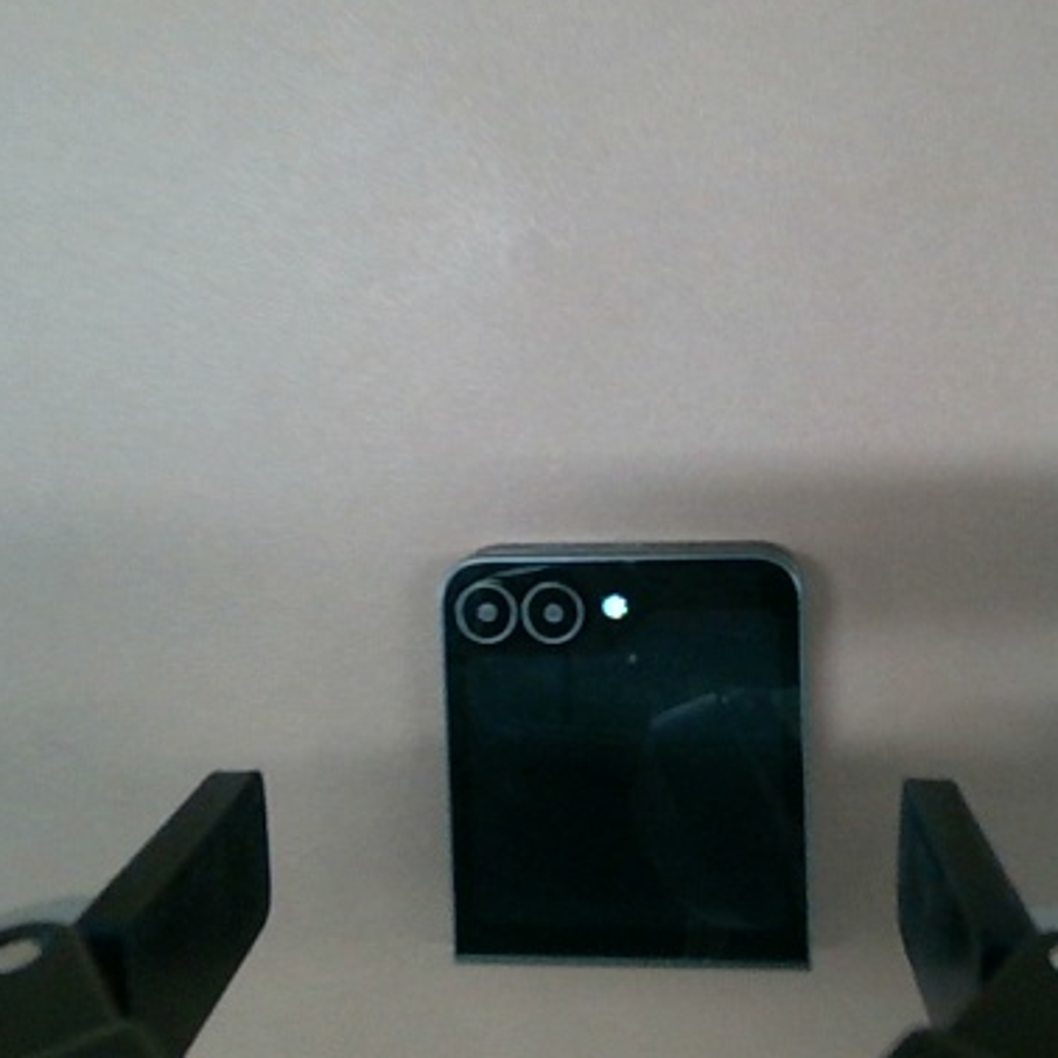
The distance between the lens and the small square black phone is 22 cm.
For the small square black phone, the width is 7 cm.
